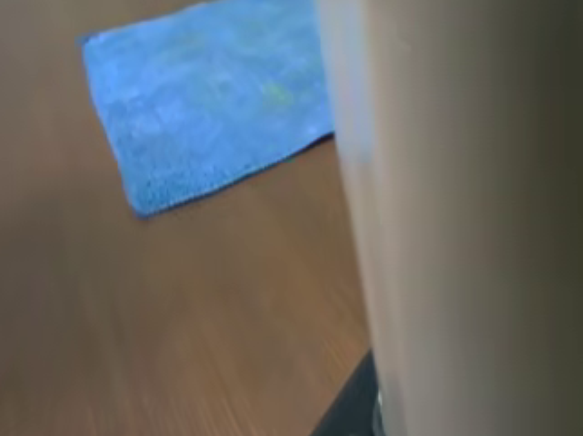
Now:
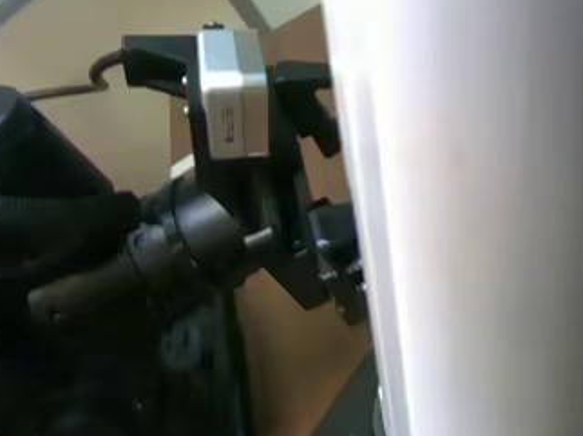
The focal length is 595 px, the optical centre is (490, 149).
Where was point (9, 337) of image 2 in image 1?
out of view
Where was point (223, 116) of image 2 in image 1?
moved
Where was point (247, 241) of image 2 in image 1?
moved
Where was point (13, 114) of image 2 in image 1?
moved
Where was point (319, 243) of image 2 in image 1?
out of view
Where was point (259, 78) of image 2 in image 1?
moved
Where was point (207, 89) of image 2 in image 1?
moved
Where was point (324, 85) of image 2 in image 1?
out of view
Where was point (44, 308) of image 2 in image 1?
out of view
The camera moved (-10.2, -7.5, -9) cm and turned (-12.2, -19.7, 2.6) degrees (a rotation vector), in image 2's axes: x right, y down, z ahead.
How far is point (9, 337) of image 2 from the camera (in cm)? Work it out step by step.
In image 1: out of view, so can't triangulate
Depth by eye ≈ 27.2 cm
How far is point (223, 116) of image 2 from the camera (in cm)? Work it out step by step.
In image 1: it moved, so can't triangulate
Depth by eye ≈ 24.4 cm
